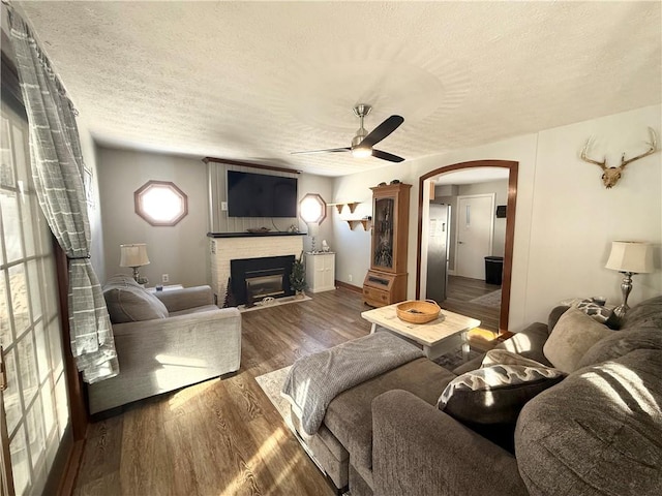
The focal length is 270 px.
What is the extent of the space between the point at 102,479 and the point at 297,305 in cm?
304

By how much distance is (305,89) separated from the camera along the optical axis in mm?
1900

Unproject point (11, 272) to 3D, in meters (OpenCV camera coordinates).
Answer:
(-1.29, 0.10, 1.09)

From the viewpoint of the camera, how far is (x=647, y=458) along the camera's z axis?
21.6 inches

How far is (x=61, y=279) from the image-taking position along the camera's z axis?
150cm

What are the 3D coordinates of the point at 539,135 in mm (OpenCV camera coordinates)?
(2202, -1186, 2834)

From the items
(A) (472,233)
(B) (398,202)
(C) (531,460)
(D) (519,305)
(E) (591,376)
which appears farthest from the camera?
(A) (472,233)

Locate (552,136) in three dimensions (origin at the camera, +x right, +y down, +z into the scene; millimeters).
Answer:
(2273, -1139, 2748)

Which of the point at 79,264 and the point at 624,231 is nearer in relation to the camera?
the point at 79,264

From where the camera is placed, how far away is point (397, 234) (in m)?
4.10

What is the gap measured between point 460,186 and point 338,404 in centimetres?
653

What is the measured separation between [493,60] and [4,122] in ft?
7.87

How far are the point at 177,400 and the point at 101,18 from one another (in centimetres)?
239

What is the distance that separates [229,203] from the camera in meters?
4.19

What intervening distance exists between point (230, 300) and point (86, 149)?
2523 millimetres

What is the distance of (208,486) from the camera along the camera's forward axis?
140 centimetres

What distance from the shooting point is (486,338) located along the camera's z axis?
10.3ft

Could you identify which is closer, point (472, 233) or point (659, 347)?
point (659, 347)

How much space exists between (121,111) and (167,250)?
2169 millimetres

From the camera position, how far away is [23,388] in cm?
112

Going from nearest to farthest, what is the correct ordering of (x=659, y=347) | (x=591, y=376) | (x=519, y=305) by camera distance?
(x=591, y=376) < (x=659, y=347) < (x=519, y=305)

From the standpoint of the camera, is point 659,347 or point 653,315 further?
point 653,315

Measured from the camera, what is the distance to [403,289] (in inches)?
167
